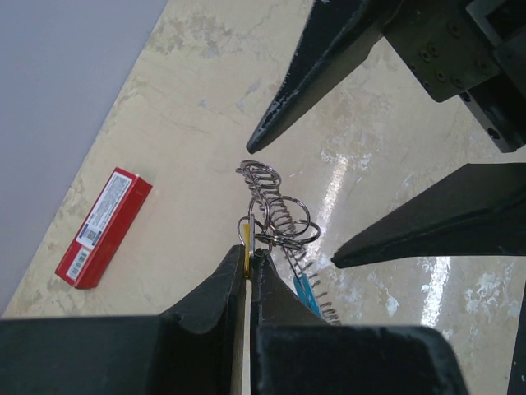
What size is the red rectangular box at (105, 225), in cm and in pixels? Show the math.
Real span ≈ 18.5 cm
Endpoints: (72, 284), (134, 174)
Apparent span = √((134 − 72)² + (284 − 174)²) = 126 px
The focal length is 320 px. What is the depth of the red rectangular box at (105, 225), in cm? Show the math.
Depth = focal length × real span / apparent span = 320 × 18.5 / 126 = 47.0 cm
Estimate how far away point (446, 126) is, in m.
0.467
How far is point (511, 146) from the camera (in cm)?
13.0
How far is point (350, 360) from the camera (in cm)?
3.1
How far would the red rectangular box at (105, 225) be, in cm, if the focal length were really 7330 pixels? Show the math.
Depth = focal length × real span / apparent span = 7330 × 18.5 / 126 = 1076.2 cm
